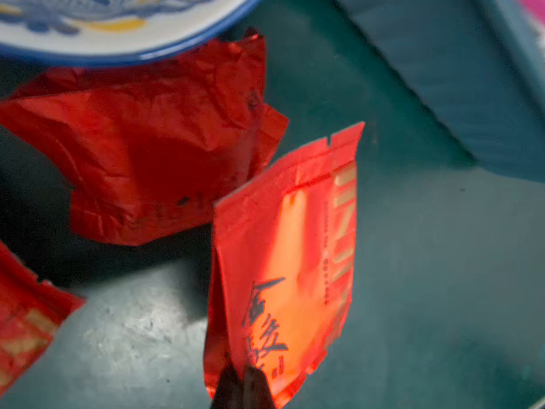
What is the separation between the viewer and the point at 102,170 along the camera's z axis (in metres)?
0.082

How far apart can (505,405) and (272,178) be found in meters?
0.371

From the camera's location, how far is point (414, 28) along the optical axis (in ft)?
0.387

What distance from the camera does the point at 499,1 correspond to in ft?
0.287

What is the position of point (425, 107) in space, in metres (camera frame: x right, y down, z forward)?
(0.082, -0.049, 0.173)

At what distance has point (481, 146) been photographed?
17.2 cm

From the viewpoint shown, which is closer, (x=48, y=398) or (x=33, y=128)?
(x=33, y=128)

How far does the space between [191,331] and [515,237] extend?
9.91 inches

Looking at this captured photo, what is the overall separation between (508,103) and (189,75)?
12.3 centimetres

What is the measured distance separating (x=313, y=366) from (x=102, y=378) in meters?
0.088

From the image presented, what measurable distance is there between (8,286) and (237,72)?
0.091 m

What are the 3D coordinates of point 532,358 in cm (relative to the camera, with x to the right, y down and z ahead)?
(25.4, 14.3, 31.0)

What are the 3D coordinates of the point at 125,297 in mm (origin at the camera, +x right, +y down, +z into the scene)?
(-60, 35, 113)

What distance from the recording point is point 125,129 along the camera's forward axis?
0.080 meters

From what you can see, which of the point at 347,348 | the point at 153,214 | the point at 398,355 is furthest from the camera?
the point at 398,355

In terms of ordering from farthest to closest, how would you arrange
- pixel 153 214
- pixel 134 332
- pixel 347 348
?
pixel 347 348
pixel 134 332
pixel 153 214

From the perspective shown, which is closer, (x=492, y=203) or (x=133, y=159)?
(x=133, y=159)

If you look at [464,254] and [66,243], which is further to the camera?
[464,254]

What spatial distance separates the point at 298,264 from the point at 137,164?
0.058 m

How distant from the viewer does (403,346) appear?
8.18 inches

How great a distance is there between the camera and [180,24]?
6.2 centimetres

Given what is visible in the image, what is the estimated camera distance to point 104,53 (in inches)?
2.15

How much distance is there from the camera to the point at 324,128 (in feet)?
0.473
